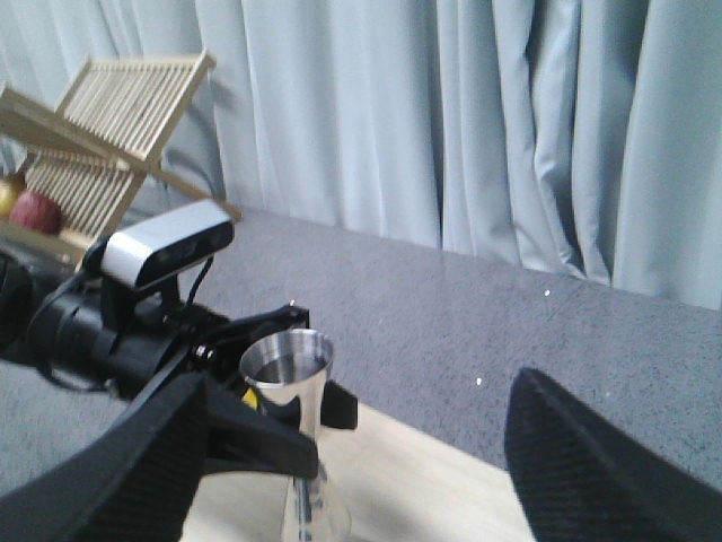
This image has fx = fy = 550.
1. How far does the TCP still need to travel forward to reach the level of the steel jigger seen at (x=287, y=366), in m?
about 0.146 meters
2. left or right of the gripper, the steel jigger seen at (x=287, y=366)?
left
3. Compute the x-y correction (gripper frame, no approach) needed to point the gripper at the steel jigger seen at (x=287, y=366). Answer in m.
0.038 meters to the left; 0.079 meters down
